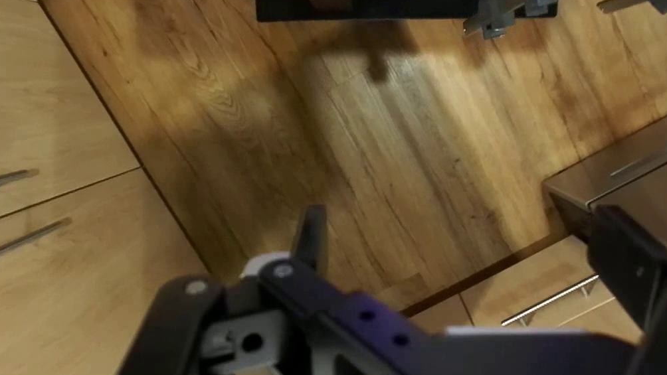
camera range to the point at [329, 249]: 48.8 in
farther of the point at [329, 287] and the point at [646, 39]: the point at [646, 39]
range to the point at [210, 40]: 45.8 in
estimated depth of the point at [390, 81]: 45.4 in
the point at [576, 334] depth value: 3.8 in
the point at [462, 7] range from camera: 39.4 in
